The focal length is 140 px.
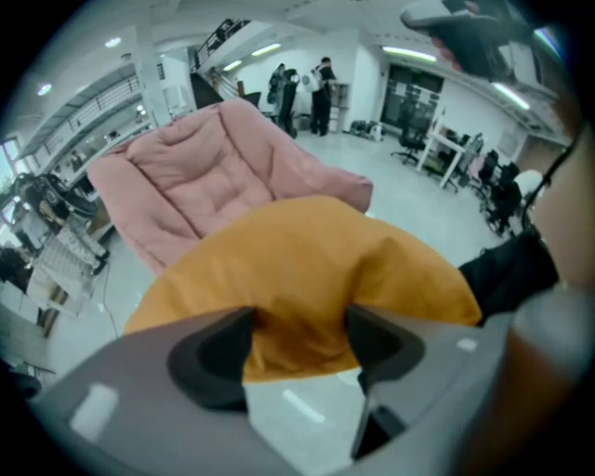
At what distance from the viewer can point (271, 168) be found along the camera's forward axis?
0.538 meters

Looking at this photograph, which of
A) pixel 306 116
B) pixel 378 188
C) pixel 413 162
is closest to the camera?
pixel 378 188

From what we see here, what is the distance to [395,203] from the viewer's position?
1.392 metres

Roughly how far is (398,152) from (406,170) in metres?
1.070

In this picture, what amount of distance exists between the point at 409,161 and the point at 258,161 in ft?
10.696

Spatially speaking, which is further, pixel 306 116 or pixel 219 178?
pixel 306 116

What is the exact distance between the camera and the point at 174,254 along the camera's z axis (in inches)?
9.79

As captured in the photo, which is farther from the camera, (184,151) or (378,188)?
(378,188)

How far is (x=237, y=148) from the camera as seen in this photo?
18.99 inches

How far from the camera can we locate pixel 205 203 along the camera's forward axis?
0.411 meters

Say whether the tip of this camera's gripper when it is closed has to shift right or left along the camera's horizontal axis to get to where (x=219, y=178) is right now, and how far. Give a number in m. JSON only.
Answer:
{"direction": "left", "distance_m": 0.297}

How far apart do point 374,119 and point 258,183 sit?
5.676 metres

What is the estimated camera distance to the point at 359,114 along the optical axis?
9.562 ft

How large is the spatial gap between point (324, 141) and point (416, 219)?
7.740 ft

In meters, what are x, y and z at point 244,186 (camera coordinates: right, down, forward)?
(-0.212, -0.210, 0.516)

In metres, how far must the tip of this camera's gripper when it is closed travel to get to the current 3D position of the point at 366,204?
0.499

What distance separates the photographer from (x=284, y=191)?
1.810 ft

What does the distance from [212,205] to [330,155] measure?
2257mm

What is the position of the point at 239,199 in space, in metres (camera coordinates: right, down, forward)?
(-0.232, -0.156, 0.515)

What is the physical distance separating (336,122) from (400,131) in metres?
3.070

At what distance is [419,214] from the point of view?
129.5 cm

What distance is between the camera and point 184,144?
0.326 m

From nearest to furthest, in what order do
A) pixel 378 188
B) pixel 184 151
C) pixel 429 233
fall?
pixel 184 151, pixel 429 233, pixel 378 188

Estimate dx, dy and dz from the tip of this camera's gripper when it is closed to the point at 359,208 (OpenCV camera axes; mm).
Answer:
(225, -171, 398)

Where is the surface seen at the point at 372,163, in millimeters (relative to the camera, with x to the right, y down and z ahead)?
(1222, -1265, 2006)

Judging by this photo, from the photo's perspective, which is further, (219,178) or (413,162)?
(413,162)
